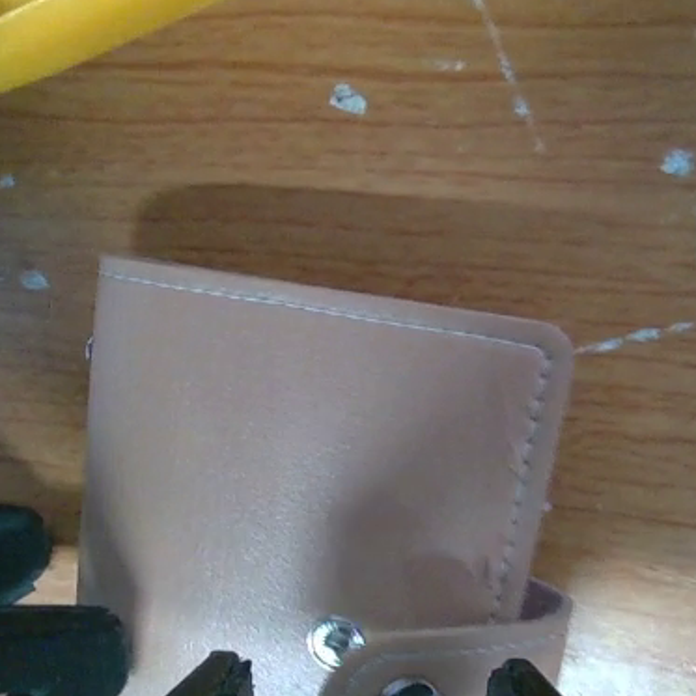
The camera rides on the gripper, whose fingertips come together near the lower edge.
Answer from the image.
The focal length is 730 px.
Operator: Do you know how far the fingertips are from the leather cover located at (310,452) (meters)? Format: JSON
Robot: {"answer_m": 0.034}
